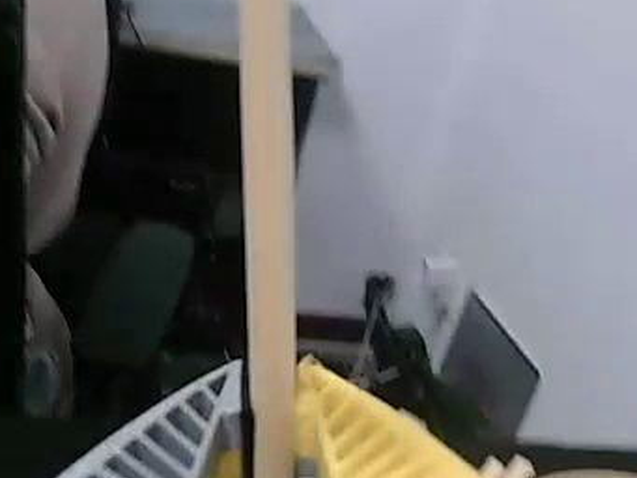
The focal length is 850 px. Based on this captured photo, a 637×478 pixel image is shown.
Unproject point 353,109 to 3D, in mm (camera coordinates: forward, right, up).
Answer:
(1573, 66, 241)

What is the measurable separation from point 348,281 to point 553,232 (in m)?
0.617

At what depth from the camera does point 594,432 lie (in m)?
1.026

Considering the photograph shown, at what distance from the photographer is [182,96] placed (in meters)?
1.452

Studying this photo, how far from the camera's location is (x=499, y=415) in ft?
4.043

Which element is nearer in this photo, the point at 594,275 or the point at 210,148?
the point at 594,275

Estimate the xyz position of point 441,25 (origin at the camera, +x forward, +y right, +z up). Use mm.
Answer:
(1477, 214, 372)

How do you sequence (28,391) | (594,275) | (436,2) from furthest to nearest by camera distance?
(436,2) → (594,275) → (28,391)

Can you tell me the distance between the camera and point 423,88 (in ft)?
4.998

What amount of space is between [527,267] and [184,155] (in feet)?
2.114

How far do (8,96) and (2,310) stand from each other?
141mm

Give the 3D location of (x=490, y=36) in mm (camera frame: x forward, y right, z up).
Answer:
(1346, 272, 321)

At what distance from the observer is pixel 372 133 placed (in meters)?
1.578

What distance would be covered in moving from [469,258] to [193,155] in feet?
1.706

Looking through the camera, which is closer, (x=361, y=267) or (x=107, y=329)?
(x=107, y=329)

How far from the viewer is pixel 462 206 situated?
4.565 feet

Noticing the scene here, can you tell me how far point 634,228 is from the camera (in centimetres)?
98.8

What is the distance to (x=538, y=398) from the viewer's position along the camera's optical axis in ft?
3.768

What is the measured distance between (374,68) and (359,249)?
0.356 metres

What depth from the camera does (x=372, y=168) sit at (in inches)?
63.08

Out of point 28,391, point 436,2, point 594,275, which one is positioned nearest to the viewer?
point 28,391

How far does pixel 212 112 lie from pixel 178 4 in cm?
20.6

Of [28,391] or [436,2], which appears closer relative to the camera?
[28,391]
